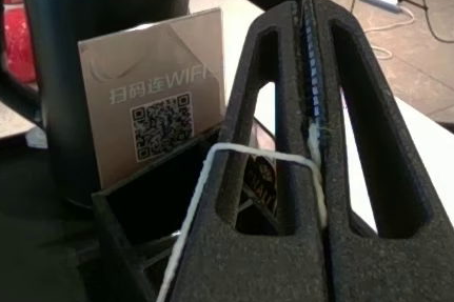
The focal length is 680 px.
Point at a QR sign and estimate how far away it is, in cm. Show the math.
Position in the image: (162, 120)
Edge pixels: (133, 135), (192, 118)
Span in the image = √((192 - 133)² + (135 - 118)²) = 61 px
Real span ≈ 4.4 cm
Distance from the camera = focal length · real span / span in the image = 680 · 4.4 / 61 = 49.0 cm
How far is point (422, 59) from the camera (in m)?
2.406
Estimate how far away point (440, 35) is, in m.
2.556
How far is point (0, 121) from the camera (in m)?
0.659
